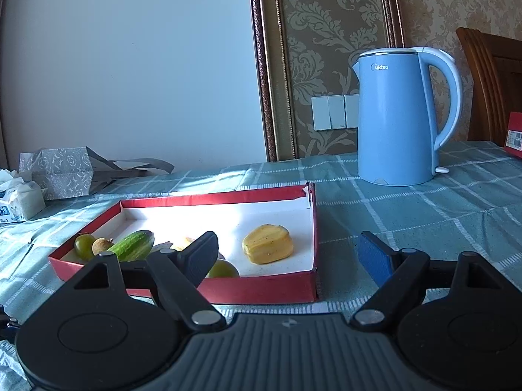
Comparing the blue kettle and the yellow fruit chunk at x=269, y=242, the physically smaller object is the yellow fruit chunk.
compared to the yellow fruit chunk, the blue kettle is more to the right in this shot.
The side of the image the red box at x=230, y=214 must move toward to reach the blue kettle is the right.
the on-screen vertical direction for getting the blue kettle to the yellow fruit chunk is down
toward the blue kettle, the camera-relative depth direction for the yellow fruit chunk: farther
